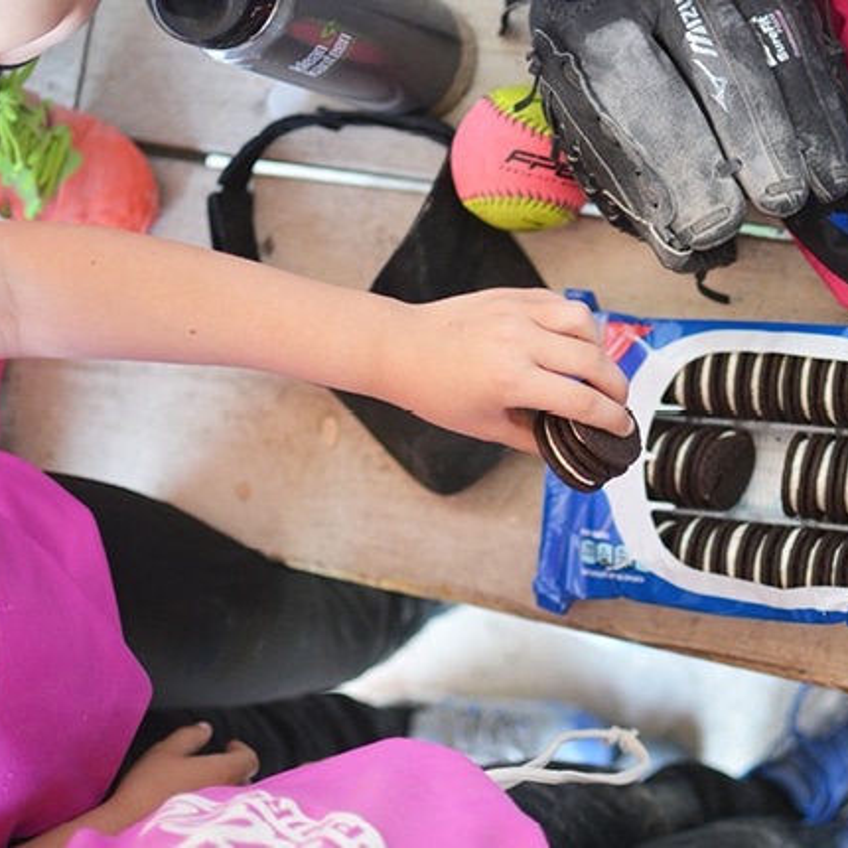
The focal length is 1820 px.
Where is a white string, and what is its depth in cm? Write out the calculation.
Pixel: (570, 776)
Endpoints: (490, 776), (649, 752)
Span in pixels = √((649 − 490)² + (776 − 752)²) = 161 px
True span ≈ 10.8 cm
Distance from the camera = focal length × true span ÷ span in pixels = 1820 × 10.8 ÷ 161 = 122.1 cm
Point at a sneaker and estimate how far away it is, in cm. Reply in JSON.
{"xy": [845, 748], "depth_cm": 144.1}
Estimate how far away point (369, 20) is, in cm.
129.5
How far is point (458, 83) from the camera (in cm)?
141.1
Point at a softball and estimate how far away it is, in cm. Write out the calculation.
Pixel: (511, 164)
Endpoints: (482, 97), (543, 227)
Span in pixels = √((543 − 482)² + (227 − 97)²) = 144 px
True span ≈ 10.3 cm
Distance from the camera = focal length × true span ÷ span in pixels = 1820 × 10.3 ÷ 144 = 130.2 cm
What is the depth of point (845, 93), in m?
1.252
